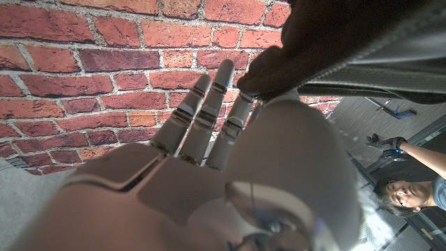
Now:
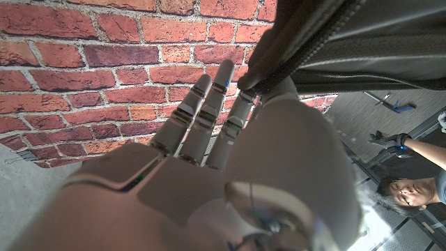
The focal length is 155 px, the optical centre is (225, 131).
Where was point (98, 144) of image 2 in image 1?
[94, 151]
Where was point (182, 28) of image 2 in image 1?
[185, 33]
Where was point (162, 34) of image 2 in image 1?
[163, 38]
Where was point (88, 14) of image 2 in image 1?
[84, 17]
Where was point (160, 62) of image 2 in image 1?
[161, 67]
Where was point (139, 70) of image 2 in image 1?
[138, 75]
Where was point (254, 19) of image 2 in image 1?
[260, 24]
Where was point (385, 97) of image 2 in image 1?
[386, 102]
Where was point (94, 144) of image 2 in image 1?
[90, 151]
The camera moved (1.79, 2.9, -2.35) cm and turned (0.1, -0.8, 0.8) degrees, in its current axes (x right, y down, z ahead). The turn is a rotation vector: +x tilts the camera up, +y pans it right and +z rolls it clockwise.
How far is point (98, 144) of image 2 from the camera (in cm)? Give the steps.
In image 1: (94, 151)
Lens distortion: small
Corrected for the turn = (94, 151) rotated by (-0.1, 0.8, -0.8) degrees = (98, 153)
Shift in y = 153 - 144 = 9 px, too small to triangulate
Depth by eye ≈ 62.7 cm
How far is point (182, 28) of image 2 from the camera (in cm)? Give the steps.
In image 1: (185, 33)
Lens distortion: small, but non-square pixels can throw off triangulation
Depth by eye ≈ 45.4 cm
